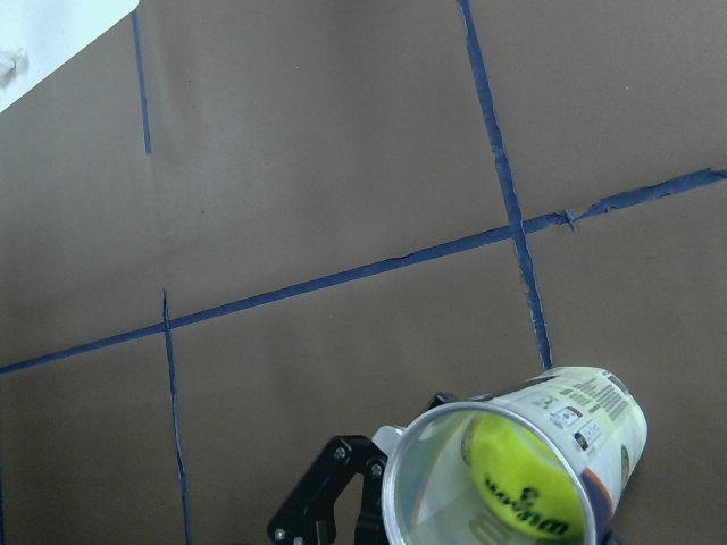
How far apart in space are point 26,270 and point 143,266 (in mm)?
263

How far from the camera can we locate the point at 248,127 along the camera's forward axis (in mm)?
541

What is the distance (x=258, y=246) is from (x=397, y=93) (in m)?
0.199

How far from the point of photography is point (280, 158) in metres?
0.515

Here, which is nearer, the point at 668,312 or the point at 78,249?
the point at 668,312

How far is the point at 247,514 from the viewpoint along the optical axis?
508 millimetres

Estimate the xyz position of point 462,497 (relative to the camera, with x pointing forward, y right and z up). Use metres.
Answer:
(0.232, 0.043, -0.100)

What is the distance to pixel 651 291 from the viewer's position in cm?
34.2

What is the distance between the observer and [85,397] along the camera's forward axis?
0.657 m

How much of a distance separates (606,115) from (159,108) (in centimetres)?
48.8

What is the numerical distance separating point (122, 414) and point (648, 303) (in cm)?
56.5

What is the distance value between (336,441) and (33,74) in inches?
41.31

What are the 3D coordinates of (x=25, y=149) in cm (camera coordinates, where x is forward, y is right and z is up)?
(77.5, -50.2, 18.0)

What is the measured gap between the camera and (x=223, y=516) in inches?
20.61

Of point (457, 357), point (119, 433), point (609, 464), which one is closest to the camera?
point (609, 464)

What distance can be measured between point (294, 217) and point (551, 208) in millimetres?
236

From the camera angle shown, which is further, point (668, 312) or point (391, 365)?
point (391, 365)

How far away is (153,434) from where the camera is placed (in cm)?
58.6

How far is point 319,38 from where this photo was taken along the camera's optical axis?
499 millimetres

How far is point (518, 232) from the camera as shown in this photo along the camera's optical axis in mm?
389

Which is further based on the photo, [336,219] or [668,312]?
[336,219]

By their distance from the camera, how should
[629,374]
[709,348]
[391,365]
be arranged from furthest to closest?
[391,365] → [629,374] → [709,348]

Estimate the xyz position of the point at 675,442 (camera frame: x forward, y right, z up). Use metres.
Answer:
(0.329, 0.195, -0.108)
